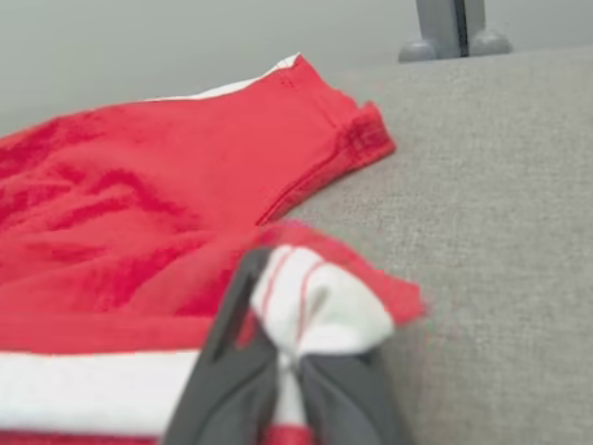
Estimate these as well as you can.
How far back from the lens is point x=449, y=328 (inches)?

7.9

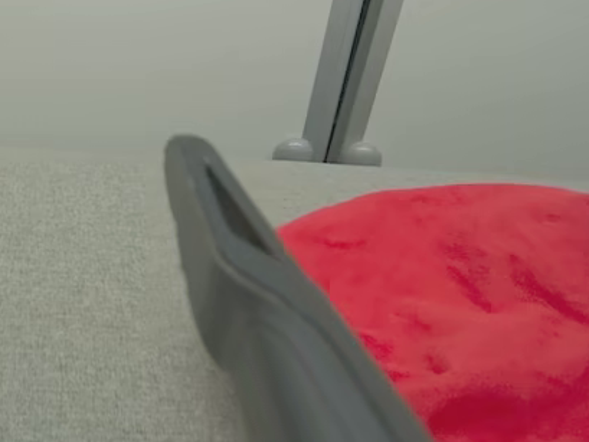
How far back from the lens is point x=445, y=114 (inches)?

32.4

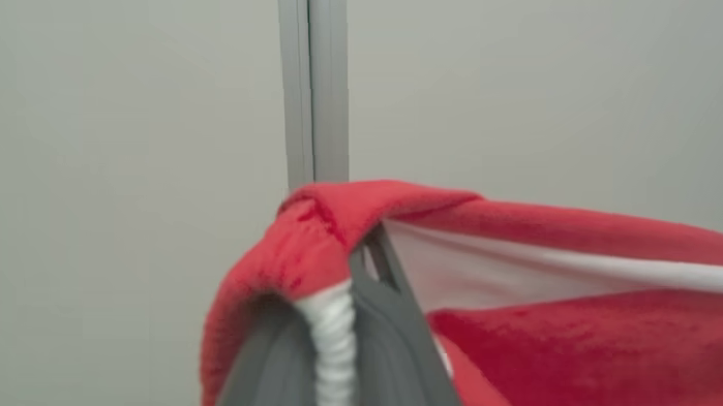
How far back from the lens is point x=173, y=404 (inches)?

20.1

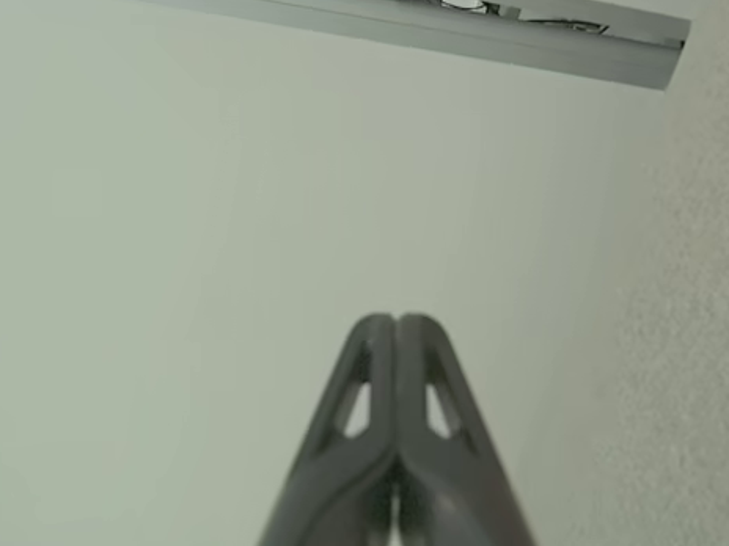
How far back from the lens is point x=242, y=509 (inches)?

40.6

